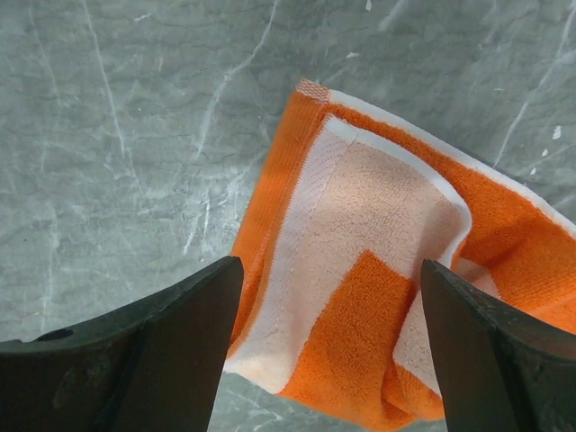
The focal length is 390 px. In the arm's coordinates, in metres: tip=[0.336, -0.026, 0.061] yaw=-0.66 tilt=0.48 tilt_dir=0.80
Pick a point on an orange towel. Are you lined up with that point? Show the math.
Orange towel: pixel (374, 200)
Where the gripper would land: (329, 213)
Gap right in the picture ~ 0.022 m
Gap up in the picture ~ 0.008 m
Picture right, in the arm's axes = (cos(yaw), sin(yaw)) = (cos(-0.66), sin(-0.66)) = (0.790, -0.613)
Picture up, in the arm's axes = (-sin(yaw), cos(yaw)) = (0.613, 0.790)
Move = gap right * picture right + gap up * picture up = 0.022 * (0.790, -0.613) + 0.008 * (0.613, 0.790) = (0.022, -0.007) m
Goal = tip + move = (0.336, -0.026) + (0.022, -0.007) = (0.358, -0.033) m
Distance to move = sqrt(0.022**2 + (-0.007)**2) = 0.023 m
Lined up (within 0.02 m)? 0.023 >= 0.02, so no
